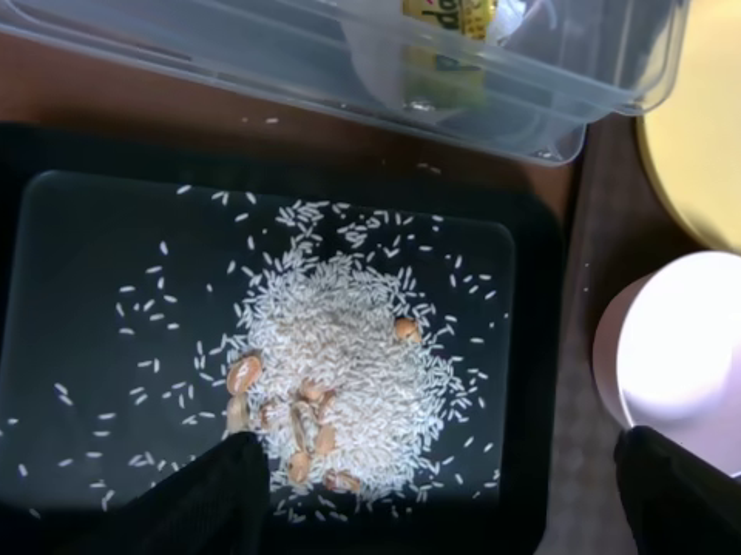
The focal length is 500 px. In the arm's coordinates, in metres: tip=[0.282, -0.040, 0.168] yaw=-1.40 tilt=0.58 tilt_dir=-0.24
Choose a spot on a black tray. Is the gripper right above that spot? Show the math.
Black tray: pixel (54, 191)
Where the gripper would land: (353, 366)
Offset right in the picture ≈ -0.143 m
Offset up in the picture ≈ 0.084 m
Picture right, in the arm's axes = (cos(yaw), sin(yaw)) = (cos(-1.40), sin(-1.40)) = (0.170, -0.985)
Picture up, in the arm's axes = (-sin(yaw), cos(yaw)) = (0.985, 0.170)
Move = offset right × picture right + offset up × picture up = -0.143 × (0.170, -0.985) + 0.084 × (0.985, 0.170) = (0.058, 0.155) m
Target = tip + move = (0.282, -0.040) + (0.058, 0.155) = (0.340, 0.115) m
Length of the move = √(0.058² + 0.155²) = 0.165 m
Lined up (within 0.02 m)? 0.165 ≥ 0.02, so no
